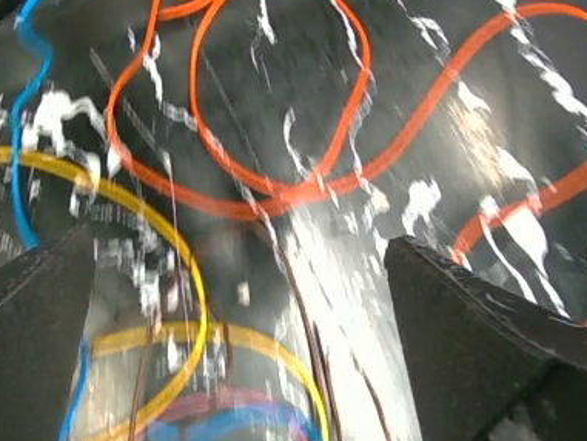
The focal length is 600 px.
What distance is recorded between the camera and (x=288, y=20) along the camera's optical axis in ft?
0.78

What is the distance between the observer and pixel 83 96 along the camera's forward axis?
22.7 centimetres

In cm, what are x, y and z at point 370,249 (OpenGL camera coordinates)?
(3.1, -1.1, -25.0)

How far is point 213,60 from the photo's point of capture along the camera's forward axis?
23.4 centimetres

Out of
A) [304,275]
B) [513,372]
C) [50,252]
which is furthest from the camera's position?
[304,275]

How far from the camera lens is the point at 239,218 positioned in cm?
24.1

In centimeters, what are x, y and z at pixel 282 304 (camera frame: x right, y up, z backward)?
(-0.5, -3.3, -24.6)

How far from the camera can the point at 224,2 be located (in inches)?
9.20

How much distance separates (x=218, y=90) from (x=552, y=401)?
18.8cm

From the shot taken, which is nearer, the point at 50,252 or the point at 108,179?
the point at 50,252

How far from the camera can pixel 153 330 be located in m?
0.24

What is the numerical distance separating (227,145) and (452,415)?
0.15 metres

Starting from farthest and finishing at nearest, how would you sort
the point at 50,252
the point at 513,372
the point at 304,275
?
1. the point at 304,275
2. the point at 50,252
3. the point at 513,372

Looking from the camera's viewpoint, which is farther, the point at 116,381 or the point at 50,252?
the point at 116,381

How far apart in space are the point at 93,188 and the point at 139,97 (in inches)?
1.58

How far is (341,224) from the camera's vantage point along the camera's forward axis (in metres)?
0.25

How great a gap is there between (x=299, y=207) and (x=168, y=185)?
0.05m

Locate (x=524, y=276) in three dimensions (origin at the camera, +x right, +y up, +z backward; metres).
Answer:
(0.097, -0.023, -0.263)

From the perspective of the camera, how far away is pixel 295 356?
0.25m

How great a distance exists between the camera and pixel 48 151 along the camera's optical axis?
0.23m

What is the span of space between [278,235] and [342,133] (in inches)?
1.93

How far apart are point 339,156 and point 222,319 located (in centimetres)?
8.1

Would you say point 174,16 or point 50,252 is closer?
point 50,252
